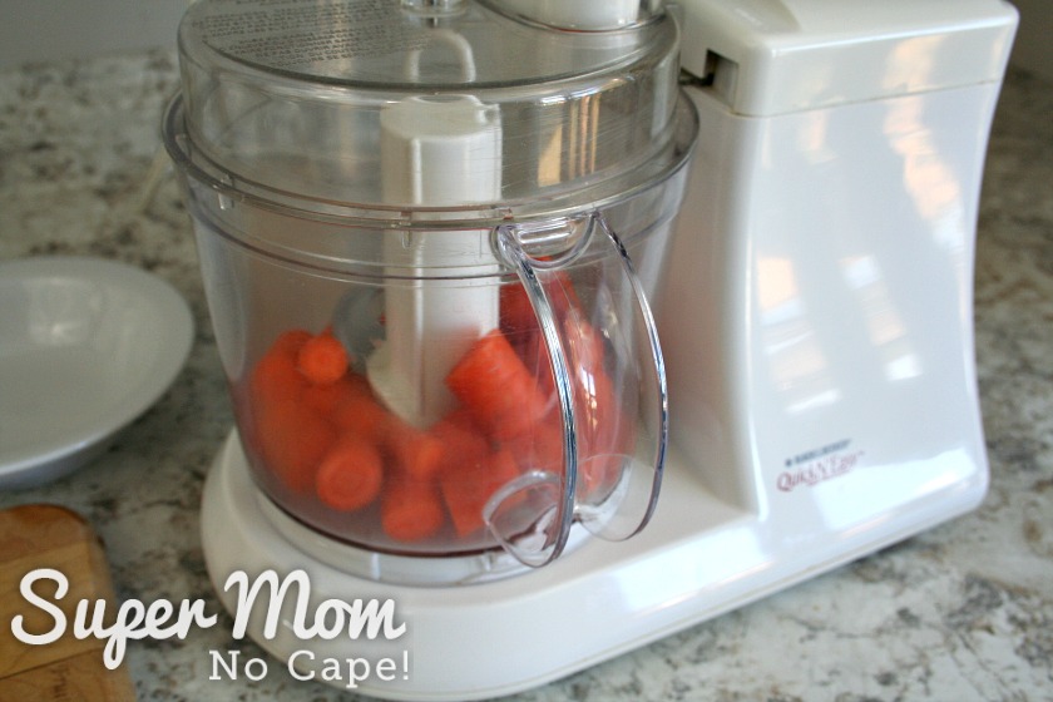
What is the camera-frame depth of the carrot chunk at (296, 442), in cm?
47.0
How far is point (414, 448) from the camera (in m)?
0.439
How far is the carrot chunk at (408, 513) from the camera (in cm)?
45.5
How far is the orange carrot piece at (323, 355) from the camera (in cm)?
43.6
